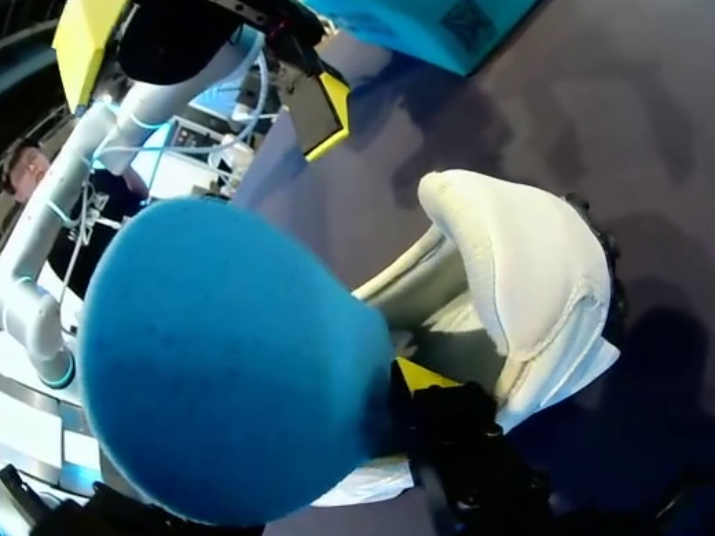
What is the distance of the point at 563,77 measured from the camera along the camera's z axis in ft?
0.45

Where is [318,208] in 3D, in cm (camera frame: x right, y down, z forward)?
(-5.1, -7.8, 36.9)

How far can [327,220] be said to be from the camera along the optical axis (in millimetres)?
341

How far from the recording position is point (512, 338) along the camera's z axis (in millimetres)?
64

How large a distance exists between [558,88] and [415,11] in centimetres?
12.3

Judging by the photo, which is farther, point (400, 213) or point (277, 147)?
point (277, 147)

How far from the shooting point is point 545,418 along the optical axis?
0.12m

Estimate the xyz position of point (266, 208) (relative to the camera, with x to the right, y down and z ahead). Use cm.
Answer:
(-18.5, -12.0, 55.7)

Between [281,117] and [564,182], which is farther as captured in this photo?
[281,117]

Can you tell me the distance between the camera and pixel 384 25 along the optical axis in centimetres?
22.4

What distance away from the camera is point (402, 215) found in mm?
243

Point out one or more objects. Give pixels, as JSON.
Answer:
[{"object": "blue insole", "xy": [223, 358]}]

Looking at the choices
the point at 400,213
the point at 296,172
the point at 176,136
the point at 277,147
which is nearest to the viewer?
the point at 400,213

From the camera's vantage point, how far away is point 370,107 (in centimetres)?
33.2

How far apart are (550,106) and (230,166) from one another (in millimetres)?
4059

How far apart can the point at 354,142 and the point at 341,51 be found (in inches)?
13.26

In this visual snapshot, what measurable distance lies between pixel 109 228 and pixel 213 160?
3.17 meters

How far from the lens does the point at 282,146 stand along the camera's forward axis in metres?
0.59
